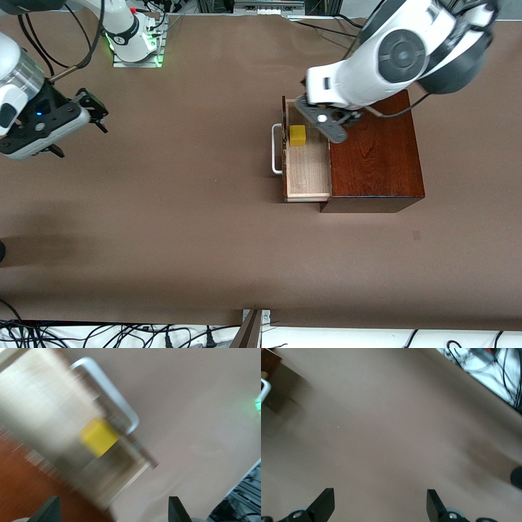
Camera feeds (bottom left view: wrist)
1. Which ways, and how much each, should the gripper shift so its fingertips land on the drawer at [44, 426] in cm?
15.2 centimeters left, then 5.8 centimeters up, then 20.5 centimeters forward
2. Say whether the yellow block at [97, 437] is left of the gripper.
yes
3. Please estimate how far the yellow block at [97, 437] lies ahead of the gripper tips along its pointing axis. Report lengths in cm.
19.8 centimeters
